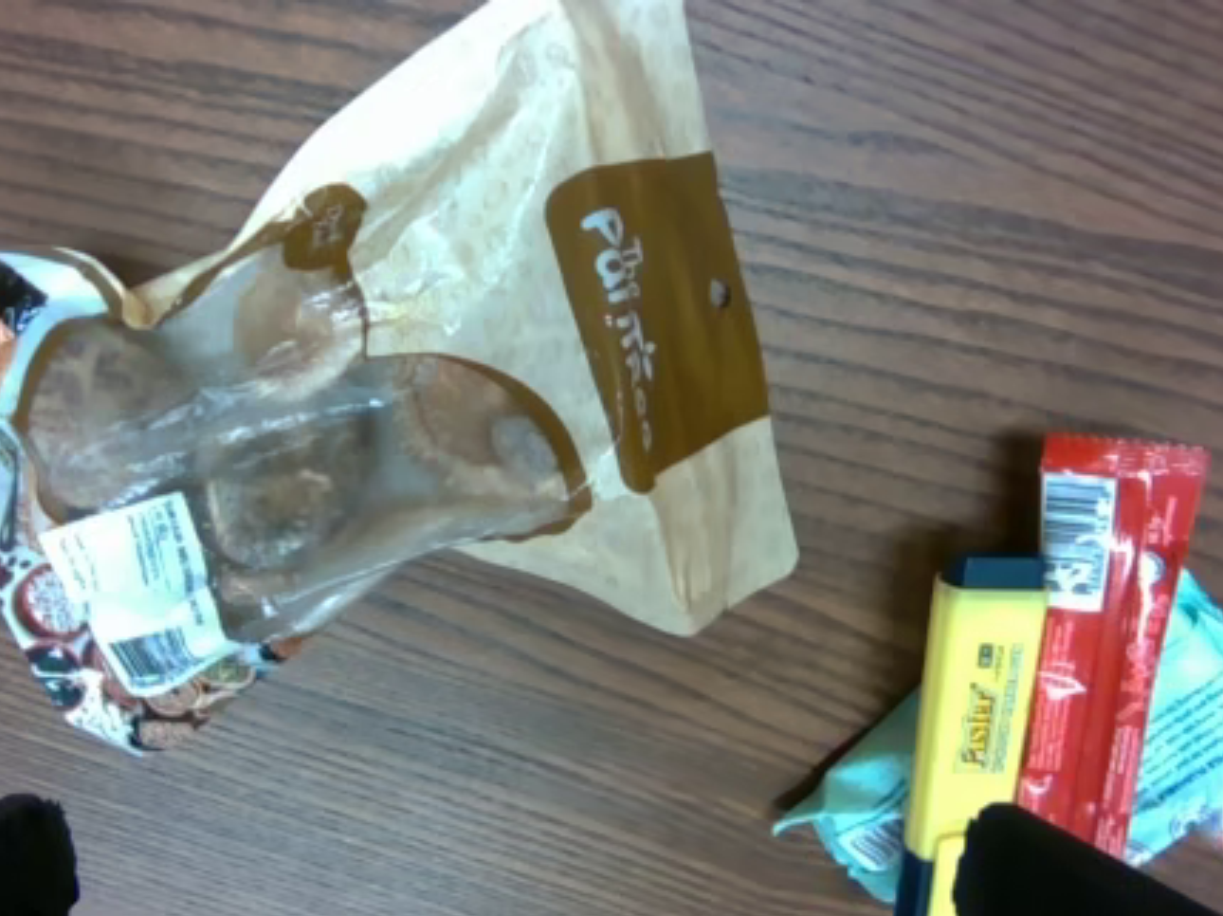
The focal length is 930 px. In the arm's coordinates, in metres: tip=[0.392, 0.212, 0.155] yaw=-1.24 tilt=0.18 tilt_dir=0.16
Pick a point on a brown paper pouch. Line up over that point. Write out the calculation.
Brown paper pouch: at (612, 371)
Spot straight below the gripper: (507, 521)
Offset right in the picture ≈ 0.024 m
Offset up in the picture ≈ 0.035 m
Picture right, in the arm's axes = (cos(yaw), sin(yaw)) = (cos(-1.24), sin(-1.24)) = (0.325, -0.946)
Picture up, in the arm's axes = (-sin(yaw), cos(yaw)) = (0.946, 0.325)
Move = offset right × picture right + offset up × picture up = 0.024 × (0.325, -0.946) + 0.035 × (0.946, 0.325) = (0.041, -0.011) m
New position = tip + move = (0.392, 0.212) + (0.041, -0.011) = (0.433, 0.201) m
Distance to move = √(0.041² + (-0.011)²) = 0.042 m
Lined up already (within 0.02 m)? 0.042 ≥ 0.02, so no
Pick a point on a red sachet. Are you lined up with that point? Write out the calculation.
Red sachet: at (1099, 627)
Spot straight below the gripper: (507, 521)
Offset right in the picture ≈ 0.144 m
Offset up in the picture ≈ -0.025 m
Picture right, in the arm's axes = (cos(yaw), sin(yaw)) = (cos(-1.24), sin(-1.24)) = (0.325, -0.946)
Picture up, in the arm's axes = (-sin(yaw), cos(yaw)) = (0.946, 0.325)
Move = offset right × picture right + offset up × picture up = 0.144 × (0.325, -0.946) + (-0.025) × (0.946, 0.325) = (0.023, -0.144) m
New position = tip + move = (0.392, 0.212) + (0.023, -0.144) = (0.415, 0.068) m
Distance to move = √(0.023² + (-0.144)²) = 0.146 m
Lined up (within 0.02 m)? 0.146 ≥ 0.02, so no
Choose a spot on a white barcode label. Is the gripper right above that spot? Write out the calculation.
White barcode label: at (132, 570)
Spot straight below the gripper: (507, 521)
Offset right in the picture ≈ -0.090 m
Offset up in the picture ≈ -0.013 m
Picture right, in the arm's axes = (cos(yaw), sin(yaw)) = (cos(-1.24), sin(-1.24)) = (0.325, -0.946)
Picture up, in the arm's axes = (-sin(yaw), cos(yaw)) = (0.946, 0.325)
Move = offset right × picture right + offset up × picture up = -0.090 × (0.325, -0.946) + (-0.013) × (0.946, 0.325) = (-0.042, 0.081) m
New position = tip + move = (0.392, 0.212) + (-0.042, 0.081) = (0.350, 0.293) m
Distance to move = √((-0.042)² + 0.081²) = 0.091 m
Lined up (within 0.02 m)? 0.091 ≥ 0.02, so no
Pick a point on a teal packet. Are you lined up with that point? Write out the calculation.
Teal packet: at (1184, 743)
Spot straight below the gripper: (507, 521)
Offset right in the picture ≈ 0.170 m
Offset up in the picture ≈ -0.056 m
Picture right, in the arm's axes = (cos(yaw), sin(yaw)) = (cos(-1.24), sin(-1.24)) = (0.325, -0.946)
Picture up, in the arm's axes = (-sin(yaw), cos(yaw)) = (0.946, 0.325)
Move = offset right × picture right + offset up × picture up = 0.170 × (0.325, -0.946) + (-0.056) × (0.946, 0.325) = (0.002, -0.179) m
New position = tip + move = (0.392, 0.212) + (0.002, -0.179) = (0.394, 0.033) m
Distance to move = √(0.002² + (-0.179)²) = 0.179 m
Lined up (within 0.02 m)? 0.179 ≥ 0.02, so no
